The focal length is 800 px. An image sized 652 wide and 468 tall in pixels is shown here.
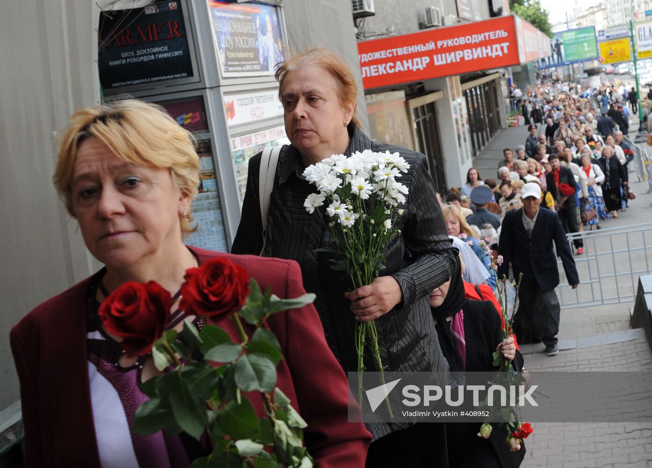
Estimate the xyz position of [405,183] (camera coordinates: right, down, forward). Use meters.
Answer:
(0.28, -0.18, 2.83)

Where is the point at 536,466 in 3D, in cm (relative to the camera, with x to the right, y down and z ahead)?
(157, 173, 597)

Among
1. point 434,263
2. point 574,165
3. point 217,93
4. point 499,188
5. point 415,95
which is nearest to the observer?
point 434,263

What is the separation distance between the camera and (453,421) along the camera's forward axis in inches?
135

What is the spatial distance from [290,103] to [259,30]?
14.9 ft

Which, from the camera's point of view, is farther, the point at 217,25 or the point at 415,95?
the point at 415,95

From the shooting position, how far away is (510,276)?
9914mm

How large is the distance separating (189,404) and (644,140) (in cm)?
3443

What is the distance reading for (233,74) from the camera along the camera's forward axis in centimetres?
631

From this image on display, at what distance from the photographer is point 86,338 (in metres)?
1.81

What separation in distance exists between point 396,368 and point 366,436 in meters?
0.87

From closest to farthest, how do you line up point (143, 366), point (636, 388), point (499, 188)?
point (143, 366) → point (636, 388) → point (499, 188)

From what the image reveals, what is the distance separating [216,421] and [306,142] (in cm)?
158

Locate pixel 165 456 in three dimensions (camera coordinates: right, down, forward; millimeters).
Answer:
(-349, 484, 1747)

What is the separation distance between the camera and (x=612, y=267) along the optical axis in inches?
485

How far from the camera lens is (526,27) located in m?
15.7

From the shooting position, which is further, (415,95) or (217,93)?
(415,95)

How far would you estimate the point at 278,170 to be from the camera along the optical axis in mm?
2955

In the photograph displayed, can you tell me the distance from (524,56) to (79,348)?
14.0 meters

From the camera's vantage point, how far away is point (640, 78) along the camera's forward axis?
2670 inches

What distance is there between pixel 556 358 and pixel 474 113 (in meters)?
24.4

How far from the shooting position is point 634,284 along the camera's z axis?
1148cm

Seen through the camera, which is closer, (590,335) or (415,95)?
(590,335)
